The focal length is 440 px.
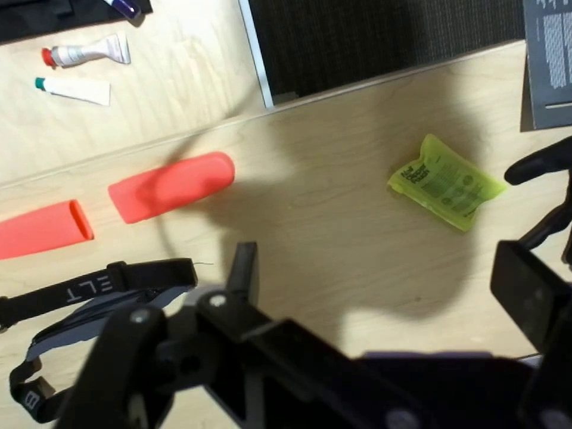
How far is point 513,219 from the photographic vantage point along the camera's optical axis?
44.0cm

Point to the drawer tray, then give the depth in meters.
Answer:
[187, 89], 0.461 meters

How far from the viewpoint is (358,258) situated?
458mm

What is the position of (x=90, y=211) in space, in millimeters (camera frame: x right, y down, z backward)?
(-191, -3, -433)

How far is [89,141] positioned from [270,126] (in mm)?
216

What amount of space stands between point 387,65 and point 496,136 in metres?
0.788

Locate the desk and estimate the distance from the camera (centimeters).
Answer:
[324, 139], 40.6 centimeters

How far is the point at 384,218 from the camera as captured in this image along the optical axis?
17.28 inches

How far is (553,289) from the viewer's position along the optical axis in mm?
124

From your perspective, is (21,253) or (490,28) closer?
(21,253)

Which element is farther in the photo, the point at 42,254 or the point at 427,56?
the point at 427,56

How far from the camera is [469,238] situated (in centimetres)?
44.8

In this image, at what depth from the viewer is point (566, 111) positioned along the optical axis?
37.6 centimetres

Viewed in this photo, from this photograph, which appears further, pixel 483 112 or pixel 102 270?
pixel 102 270

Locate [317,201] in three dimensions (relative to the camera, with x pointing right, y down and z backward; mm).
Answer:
(32, -13, -431)

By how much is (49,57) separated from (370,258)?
0.376 meters

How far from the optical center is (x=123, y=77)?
455mm

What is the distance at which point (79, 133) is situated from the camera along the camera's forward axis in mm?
478

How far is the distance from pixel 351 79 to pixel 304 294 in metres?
0.808
